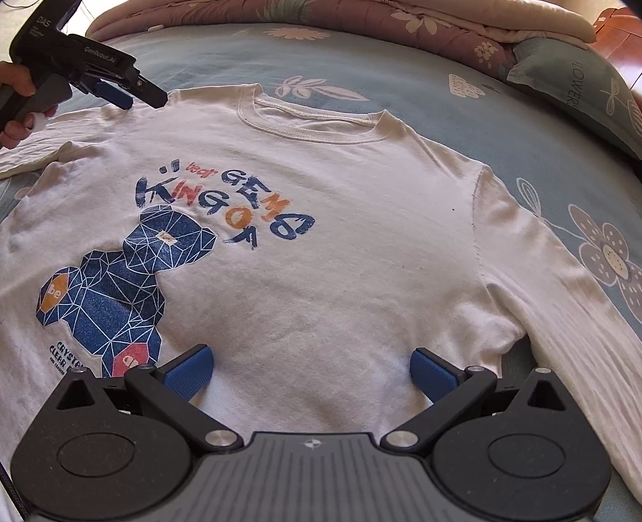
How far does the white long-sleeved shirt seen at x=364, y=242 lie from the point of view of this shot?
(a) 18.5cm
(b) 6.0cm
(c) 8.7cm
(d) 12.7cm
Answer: (a) 18.5cm
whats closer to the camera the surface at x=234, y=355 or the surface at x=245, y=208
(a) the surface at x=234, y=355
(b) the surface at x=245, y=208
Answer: (a) the surface at x=234, y=355
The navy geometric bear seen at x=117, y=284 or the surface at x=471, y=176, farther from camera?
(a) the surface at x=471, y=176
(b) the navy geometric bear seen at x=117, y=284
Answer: (a) the surface at x=471, y=176
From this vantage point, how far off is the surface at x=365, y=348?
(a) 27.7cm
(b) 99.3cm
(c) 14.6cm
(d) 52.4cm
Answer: (c) 14.6cm
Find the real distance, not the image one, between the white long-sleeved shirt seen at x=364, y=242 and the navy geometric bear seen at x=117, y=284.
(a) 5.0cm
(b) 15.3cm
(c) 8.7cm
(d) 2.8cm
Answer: (b) 15.3cm
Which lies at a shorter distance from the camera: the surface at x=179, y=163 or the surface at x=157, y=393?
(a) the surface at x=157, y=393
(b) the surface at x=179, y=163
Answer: (a) the surface at x=157, y=393
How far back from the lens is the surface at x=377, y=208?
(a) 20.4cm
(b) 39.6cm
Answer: (a) 20.4cm
